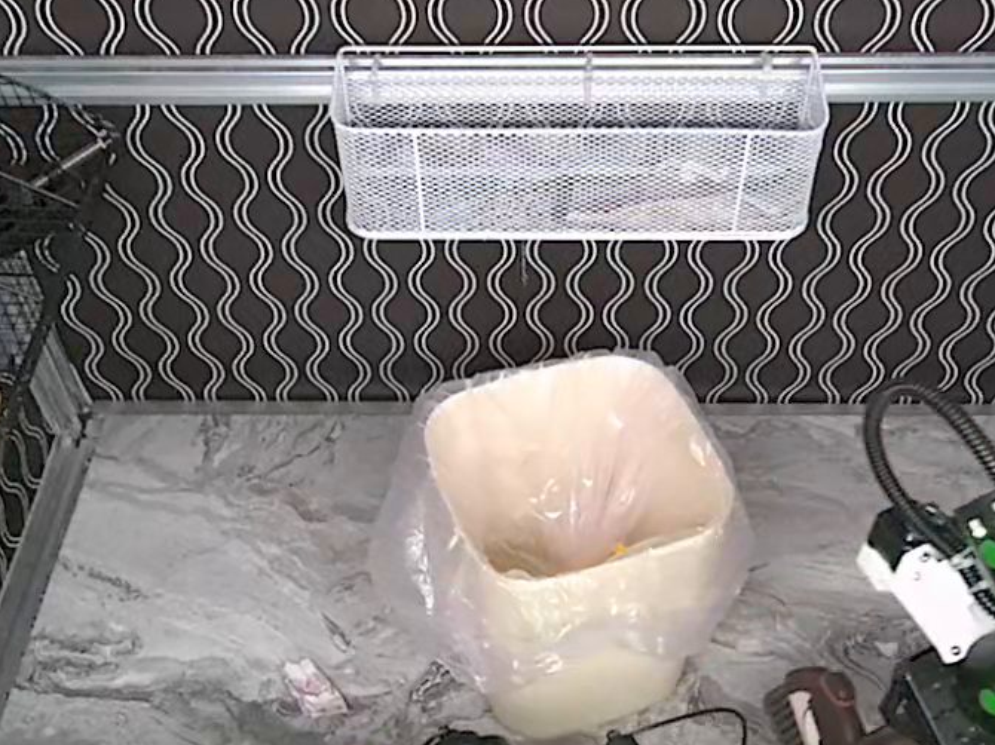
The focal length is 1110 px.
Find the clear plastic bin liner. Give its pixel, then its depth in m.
(571, 532), 0.961 m
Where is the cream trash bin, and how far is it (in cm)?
(587, 500), 95.0 cm
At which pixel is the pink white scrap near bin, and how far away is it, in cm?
(315, 692), 99.7 cm
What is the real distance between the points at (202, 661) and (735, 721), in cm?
49.2
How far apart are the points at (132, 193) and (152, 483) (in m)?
0.292
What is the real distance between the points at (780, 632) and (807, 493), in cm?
18.6
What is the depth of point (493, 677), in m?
0.815
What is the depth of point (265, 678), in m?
1.022
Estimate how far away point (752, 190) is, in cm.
90.0
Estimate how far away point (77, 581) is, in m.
1.088
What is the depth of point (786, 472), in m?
1.168
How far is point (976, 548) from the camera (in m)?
0.546
